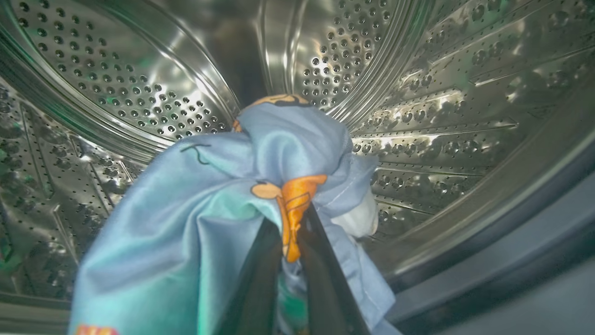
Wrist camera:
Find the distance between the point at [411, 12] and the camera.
Its depth is about 24.5 cm.
